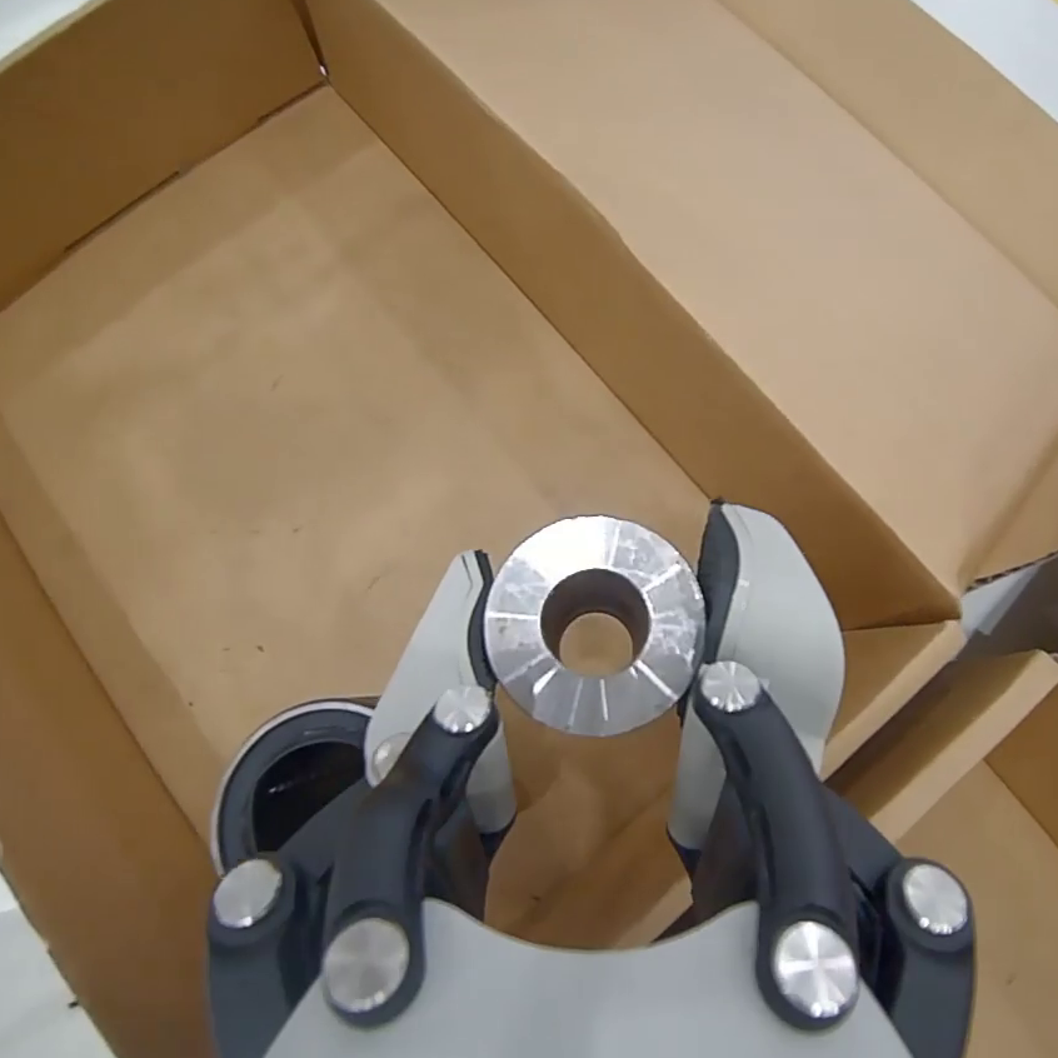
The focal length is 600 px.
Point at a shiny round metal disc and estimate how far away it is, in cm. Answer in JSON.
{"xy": [573, 567], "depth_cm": 11.3}
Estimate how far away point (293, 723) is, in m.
0.13
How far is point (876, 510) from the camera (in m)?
0.14
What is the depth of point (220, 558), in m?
0.20
